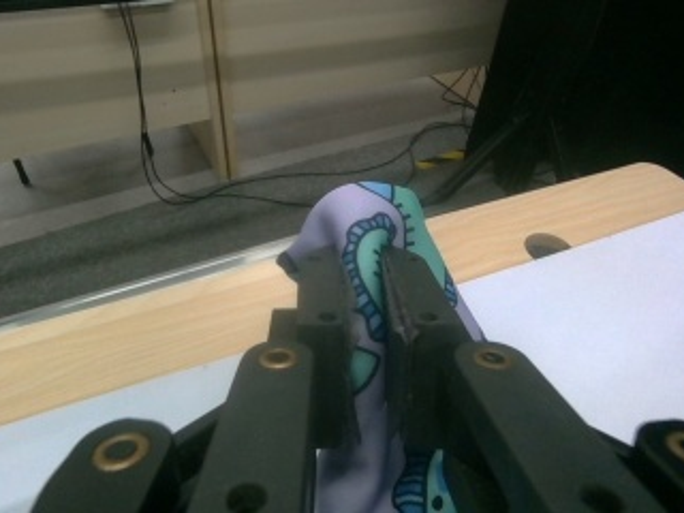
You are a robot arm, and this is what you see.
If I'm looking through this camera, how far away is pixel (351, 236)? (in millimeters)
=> roughly 117 millimeters
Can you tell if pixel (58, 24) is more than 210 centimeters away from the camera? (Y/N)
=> N
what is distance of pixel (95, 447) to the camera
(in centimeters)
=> roughly 5.5 centimeters
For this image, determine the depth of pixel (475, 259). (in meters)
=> roughly 0.462 meters
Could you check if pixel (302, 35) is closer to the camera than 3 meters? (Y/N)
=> Y
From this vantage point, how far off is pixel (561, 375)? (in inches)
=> roughly 13.8 inches
